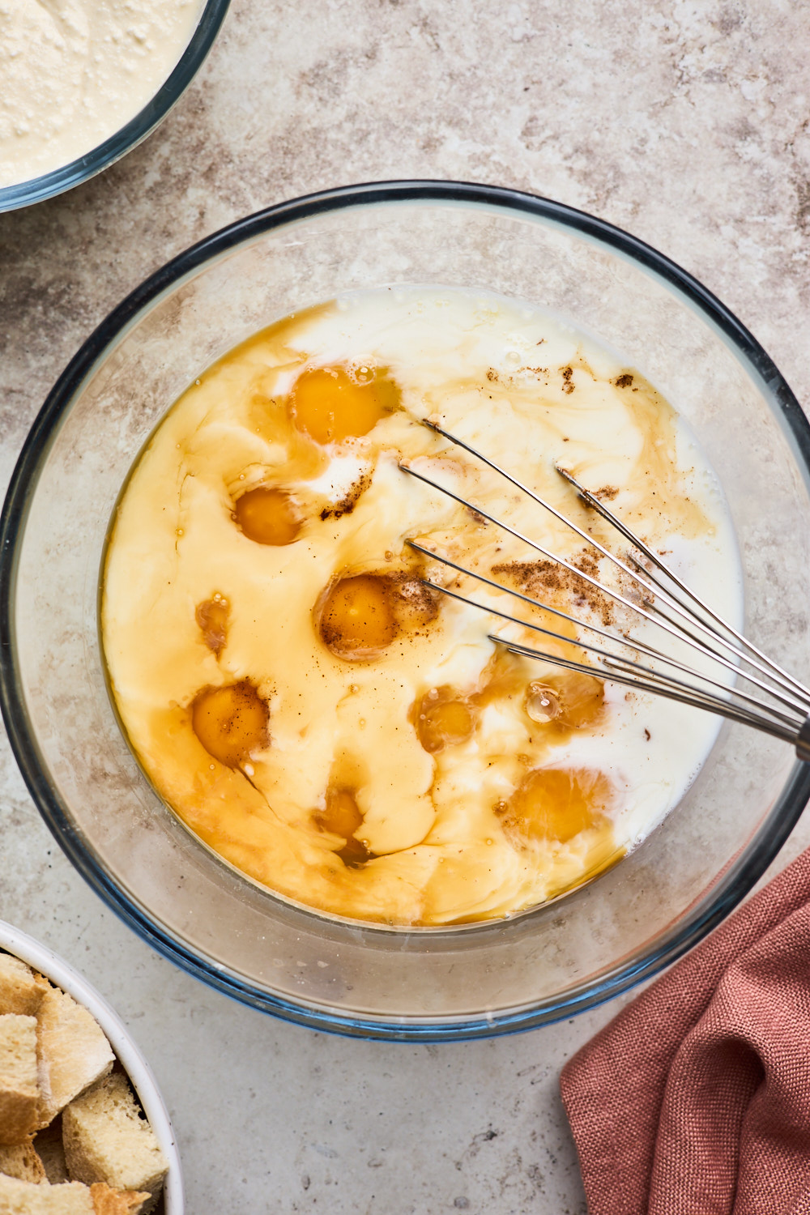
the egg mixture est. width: 20.6 cm
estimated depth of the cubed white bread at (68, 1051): 36.9 cm
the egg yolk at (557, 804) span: 3.7 cm
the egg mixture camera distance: 38.4 cm
